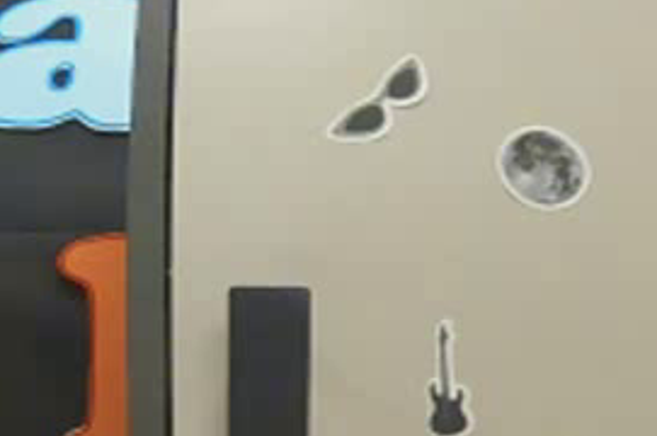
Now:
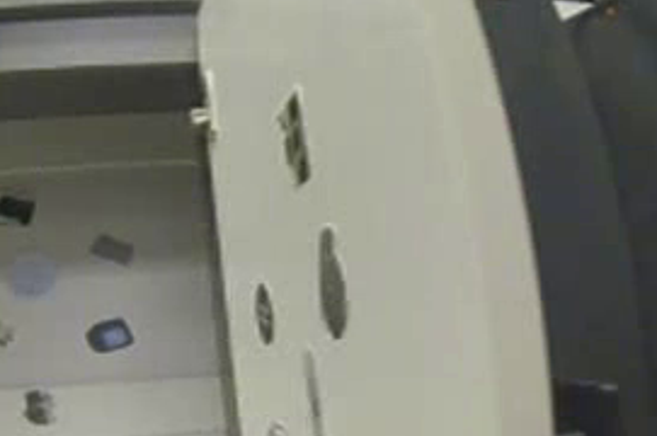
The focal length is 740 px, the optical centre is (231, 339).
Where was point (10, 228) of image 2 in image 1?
hidden
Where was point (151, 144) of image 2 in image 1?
hidden
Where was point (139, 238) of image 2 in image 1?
hidden
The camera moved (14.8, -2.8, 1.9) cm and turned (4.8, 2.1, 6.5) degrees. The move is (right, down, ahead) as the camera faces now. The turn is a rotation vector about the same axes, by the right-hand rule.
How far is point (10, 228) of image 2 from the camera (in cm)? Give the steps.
Same point in image 1: hidden, so can't triangulate
Depth: about 83.2 cm
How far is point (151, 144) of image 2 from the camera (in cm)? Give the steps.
Same point in image 1: hidden, so can't triangulate
Depth: about 87.2 cm
